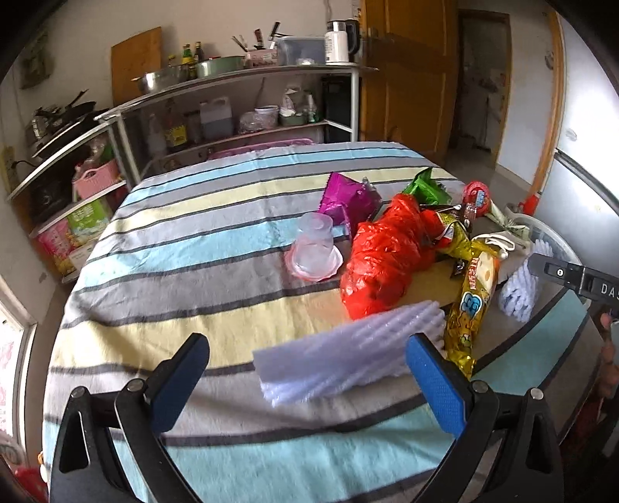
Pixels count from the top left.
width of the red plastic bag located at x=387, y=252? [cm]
approx. 4.6 cm

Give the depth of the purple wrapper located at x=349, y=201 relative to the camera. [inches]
approx. 7.8 in

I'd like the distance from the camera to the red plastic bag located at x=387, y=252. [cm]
approx. 13.7 cm

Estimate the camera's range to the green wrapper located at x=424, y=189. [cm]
approx. 20.6 cm

